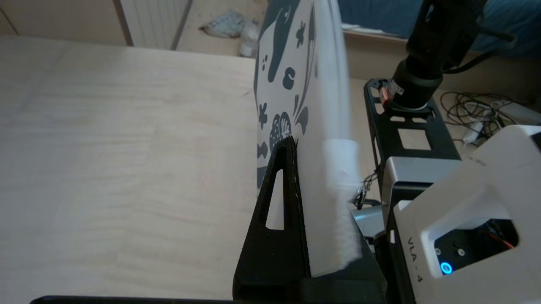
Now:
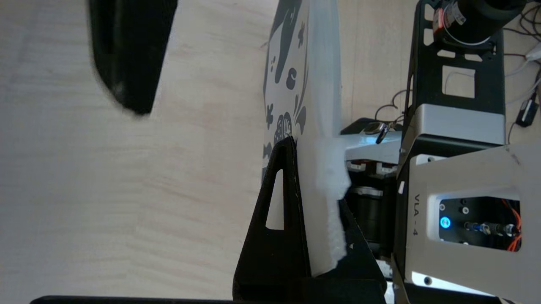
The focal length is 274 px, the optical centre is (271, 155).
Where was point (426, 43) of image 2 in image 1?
[379, 112]
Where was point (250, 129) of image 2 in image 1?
[239, 156]
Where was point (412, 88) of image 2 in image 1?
[377, 148]
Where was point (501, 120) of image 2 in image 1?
[460, 164]
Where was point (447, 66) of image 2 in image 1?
[401, 129]
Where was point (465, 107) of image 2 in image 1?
[427, 156]
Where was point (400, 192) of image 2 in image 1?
[392, 242]
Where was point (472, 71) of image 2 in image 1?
[422, 130]
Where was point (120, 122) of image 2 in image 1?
[112, 155]
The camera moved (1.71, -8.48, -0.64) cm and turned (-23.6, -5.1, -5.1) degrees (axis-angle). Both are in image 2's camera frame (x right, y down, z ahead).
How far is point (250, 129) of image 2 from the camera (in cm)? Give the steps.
Match in image 1: (239, 156)
Lens distortion: small
With the camera's turn undone = (239, 156) rotated by (23.6, 5.1, 5.1) degrees = (267, 35)
Disparity in y = 35 - 129 = -94 px
Pixels from centre = 35 - 155 = -120 px
Depth = (focal length * move down - pixels from centre * move ahead) / disparity = (274 * (-8.48) - (-120) * (-0.64)) / (-94) = (-2323.52 - 76.8) / (-94) = -2400.32 / (-94) = 25.5 cm
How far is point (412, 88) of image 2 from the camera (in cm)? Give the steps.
Match in image 1: (377, 148)
Lens distortion: small
With the camera's turn undone = (377, 148) rotated by (23.6, 5.1, 5.1) degrees = (424, 37)
Disparity in y = 37 - 88 = -51 px
Pixels from centre = 37 - 155 = -118 px
Depth = (focal length * move down - pixels from centre * move ahead) / disparity = (274 * (-8.48) - (-118) * (-0.64)) / (-51) = (-2323.52 - 75.52) / (-51) = -2399.04 / (-51) = 47.0 cm
